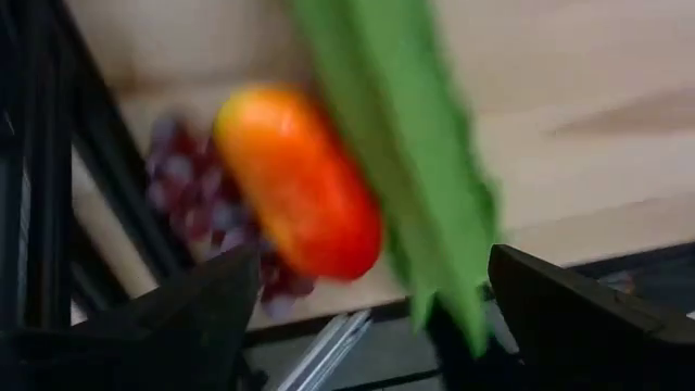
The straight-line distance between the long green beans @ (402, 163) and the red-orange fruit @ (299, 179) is 5.0 centimetres.
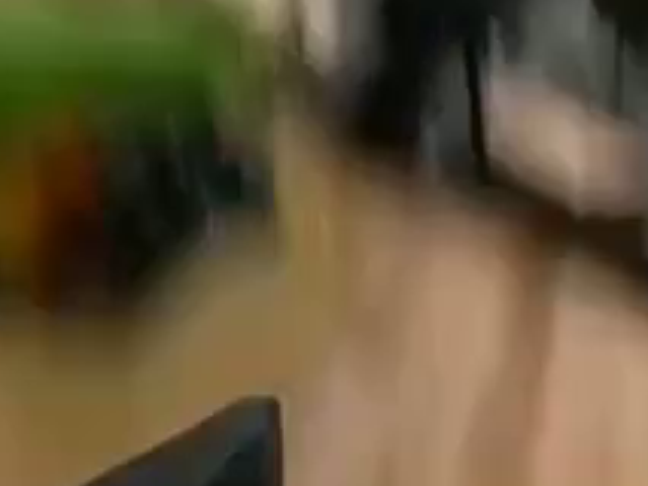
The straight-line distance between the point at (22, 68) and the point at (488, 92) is 33.4 centimetres.
